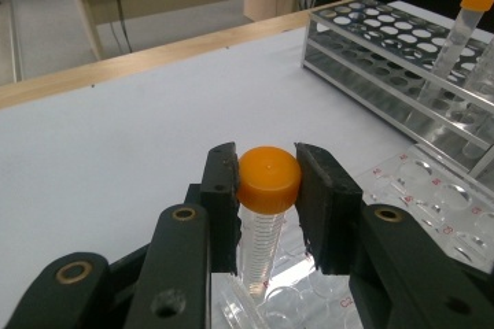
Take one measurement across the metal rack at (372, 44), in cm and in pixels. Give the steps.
Real size ~ 11.5 cm
Opposite edges: (389, 121), (448, 30)
Size in the image = sqrt((448 - 389)**2 + (121 - 30)**2) = 108 px
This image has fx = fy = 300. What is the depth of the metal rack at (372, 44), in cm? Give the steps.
Distance = focal length * real size / size in the image = 300 * 11.5 / 108 = 31.9 cm
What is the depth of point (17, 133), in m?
0.32
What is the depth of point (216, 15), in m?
2.29
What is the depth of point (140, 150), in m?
0.30
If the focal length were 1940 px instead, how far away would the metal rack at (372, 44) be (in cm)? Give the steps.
Distance = focal length * real size / size in the image = 1940 * 11.5 / 108 = 206.6 cm
